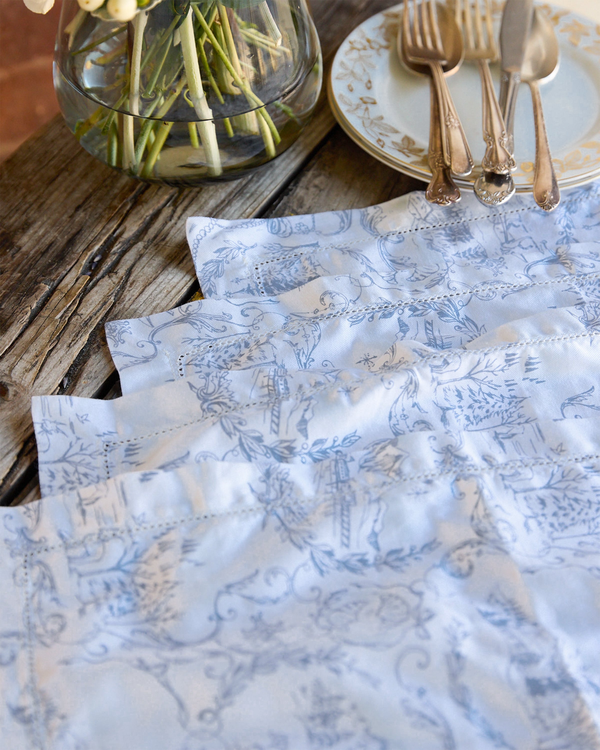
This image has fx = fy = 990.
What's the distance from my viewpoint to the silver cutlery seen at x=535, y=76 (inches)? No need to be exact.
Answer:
26 inches
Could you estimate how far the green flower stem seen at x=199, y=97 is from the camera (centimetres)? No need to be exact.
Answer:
57 centimetres
